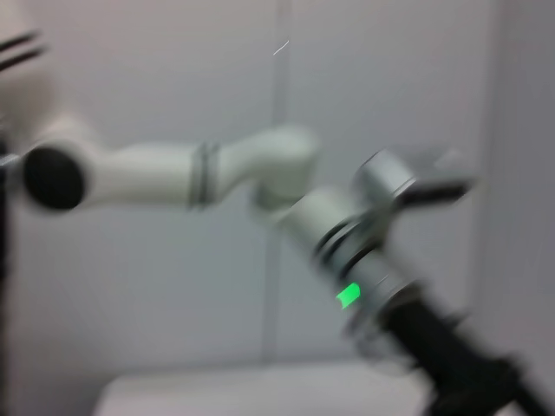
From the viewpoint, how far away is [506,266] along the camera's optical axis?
2.596ft

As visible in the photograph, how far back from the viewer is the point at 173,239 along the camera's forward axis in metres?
0.761

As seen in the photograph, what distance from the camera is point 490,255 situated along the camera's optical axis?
0.832 metres

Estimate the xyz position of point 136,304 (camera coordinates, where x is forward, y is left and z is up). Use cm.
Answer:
(76.6, 21.3, -13.8)

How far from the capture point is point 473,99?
0.820m

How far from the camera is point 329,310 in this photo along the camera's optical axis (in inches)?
33.20

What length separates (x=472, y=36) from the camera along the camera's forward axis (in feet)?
2.627

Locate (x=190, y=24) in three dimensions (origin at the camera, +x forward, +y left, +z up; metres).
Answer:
(0.706, 0.124, 0.247)

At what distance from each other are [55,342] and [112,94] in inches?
13.98

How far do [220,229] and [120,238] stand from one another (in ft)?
0.464

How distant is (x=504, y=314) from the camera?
0.791m

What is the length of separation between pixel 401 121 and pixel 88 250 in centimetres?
49.2

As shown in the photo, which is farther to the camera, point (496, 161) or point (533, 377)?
point (496, 161)

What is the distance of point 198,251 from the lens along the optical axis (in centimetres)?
77.3

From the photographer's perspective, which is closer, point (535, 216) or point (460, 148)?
point (535, 216)

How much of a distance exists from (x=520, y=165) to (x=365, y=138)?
0.225m

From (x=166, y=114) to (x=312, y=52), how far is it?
0.224 meters

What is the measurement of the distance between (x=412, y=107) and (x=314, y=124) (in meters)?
0.156

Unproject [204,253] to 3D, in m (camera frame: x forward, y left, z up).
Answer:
(0.776, 0.117, -0.065)

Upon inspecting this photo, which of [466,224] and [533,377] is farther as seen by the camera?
[466,224]

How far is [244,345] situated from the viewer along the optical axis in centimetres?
81.8
